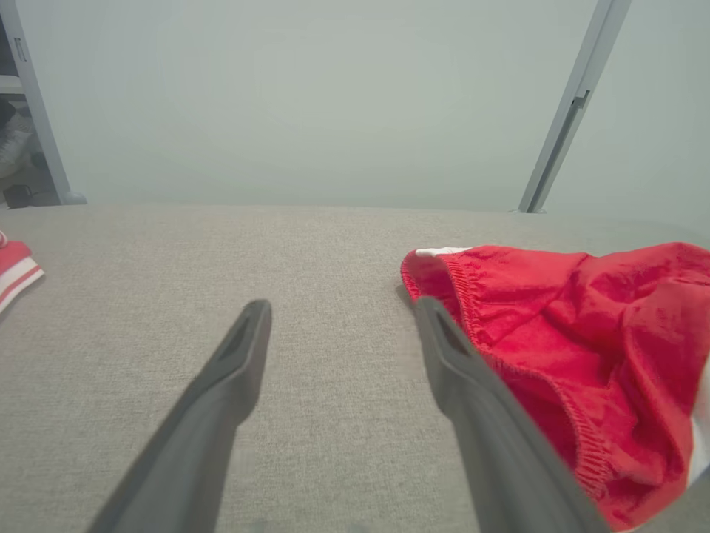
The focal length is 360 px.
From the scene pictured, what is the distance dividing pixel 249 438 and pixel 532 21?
807 millimetres

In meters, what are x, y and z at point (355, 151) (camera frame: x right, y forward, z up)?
(0.001, 0.742, 0.230)

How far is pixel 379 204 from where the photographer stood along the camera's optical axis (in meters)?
0.815

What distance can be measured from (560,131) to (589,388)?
0.747m

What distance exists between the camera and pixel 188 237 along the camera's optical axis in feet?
1.171

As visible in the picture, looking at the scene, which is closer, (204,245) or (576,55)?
(204,245)

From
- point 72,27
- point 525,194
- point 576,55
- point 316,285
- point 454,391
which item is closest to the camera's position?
point 454,391

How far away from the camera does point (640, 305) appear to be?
229 millimetres

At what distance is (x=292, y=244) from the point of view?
1.206ft

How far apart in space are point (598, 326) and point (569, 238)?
0.222 metres

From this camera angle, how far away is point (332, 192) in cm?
78.2

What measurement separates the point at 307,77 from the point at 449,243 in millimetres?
443

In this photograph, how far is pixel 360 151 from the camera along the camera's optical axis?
0.743m

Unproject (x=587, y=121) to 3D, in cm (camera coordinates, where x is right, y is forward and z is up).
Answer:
(50.0, 78.7, 31.1)

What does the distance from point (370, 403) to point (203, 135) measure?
637mm

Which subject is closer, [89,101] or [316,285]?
[316,285]

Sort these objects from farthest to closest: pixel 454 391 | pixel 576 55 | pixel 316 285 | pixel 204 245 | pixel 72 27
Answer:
pixel 576 55, pixel 72 27, pixel 204 245, pixel 316 285, pixel 454 391

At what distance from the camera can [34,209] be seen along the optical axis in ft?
1.237

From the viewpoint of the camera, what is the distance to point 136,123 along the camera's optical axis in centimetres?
65.2

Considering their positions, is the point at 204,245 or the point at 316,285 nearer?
the point at 316,285

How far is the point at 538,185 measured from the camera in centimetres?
85.3

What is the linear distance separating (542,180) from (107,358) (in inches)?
35.30

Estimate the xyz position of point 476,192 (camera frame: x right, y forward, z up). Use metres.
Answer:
(0.277, 0.838, 0.166)
